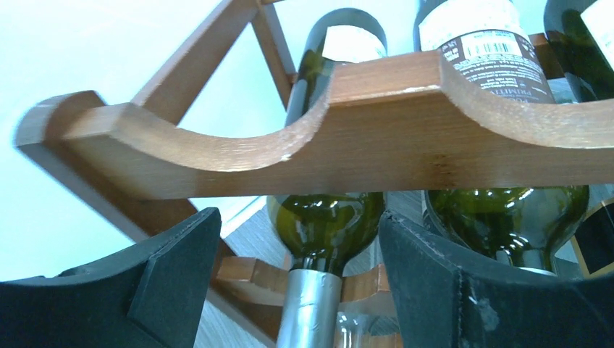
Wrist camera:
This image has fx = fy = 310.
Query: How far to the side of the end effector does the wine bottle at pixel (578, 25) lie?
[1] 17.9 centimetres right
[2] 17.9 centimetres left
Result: 1
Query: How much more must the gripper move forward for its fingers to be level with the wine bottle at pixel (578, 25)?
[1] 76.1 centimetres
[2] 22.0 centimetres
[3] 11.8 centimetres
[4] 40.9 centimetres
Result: 3
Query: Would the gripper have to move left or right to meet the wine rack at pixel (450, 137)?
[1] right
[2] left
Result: 1
